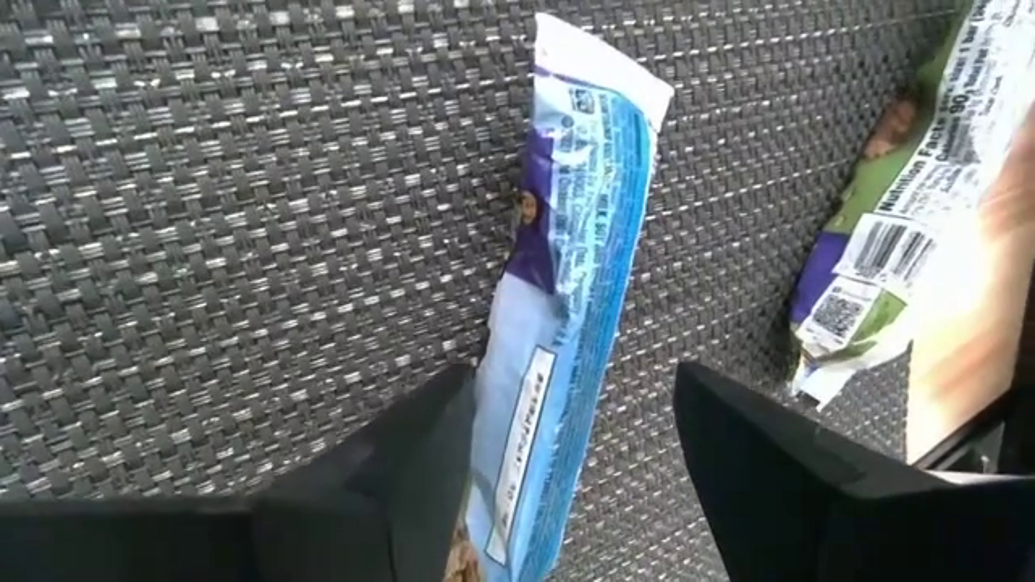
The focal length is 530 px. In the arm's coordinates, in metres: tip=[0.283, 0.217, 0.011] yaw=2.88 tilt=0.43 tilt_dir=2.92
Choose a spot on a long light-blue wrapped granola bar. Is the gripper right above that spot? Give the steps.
Long light-blue wrapped granola bar: at (570, 307)
Where the gripper would land: (523, 337)
Error right in the picture ~ -0.003 m
Error up in the picture ~ 0.019 m
Picture right, in the arm's axes = (cos(yaw), sin(yaw)) = (cos(2.88), sin(2.88)) = (-0.966, 0.259)
Picture up, in the arm's axes = (-sin(yaw), cos(yaw)) = (-0.259, -0.966)
Move = error right * picture right + error up * picture up = -0.003 * (-0.966, 0.259) + 0.019 * (-0.259, -0.966) = (-0.002, -0.019) m
Target = tip + move = (0.283, 0.217) + (-0.002, -0.019) = (0.281, 0.198) m
Distance to move = sqrt((-0.002)**2 + (-0.019)**2) = 0.019 m
Lined up (within 0.02 m)? 0.019 < 0.02, so yes
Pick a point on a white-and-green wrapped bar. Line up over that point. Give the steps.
White-and-green wrapped bar: at (914, 212)
Where the gripper would land: (523, 337)
Error right in the picture ~ 0.111 m
Error up in the picture ~ 0.027 m
Picture right, in the arm's axes = (cos(yaw), sin(yaw)) = (cos(2.88), sin(2.88)) = (-0.966, 0.259)
Picture up, in the arm's axes = (-sin(yaw), cos(yaw)) = (-0.259, -0.966)
Move = error right * picture right + error up * picture up = 0.111 * (-0.966, 0.259) + 0.027 * (-0.259, -0.966) = (-0.114, 0.003) m
Target = tip + move = (0.283, 0.217) + (-0.114, 0.003) = (0.169, 0.220) m
Distance to move = sqrt((-0.114)**2 + 0.003**2) = 0.114 m
Lined up to begin with (within 0.02 m)? 0.114 >= 0.02, so no
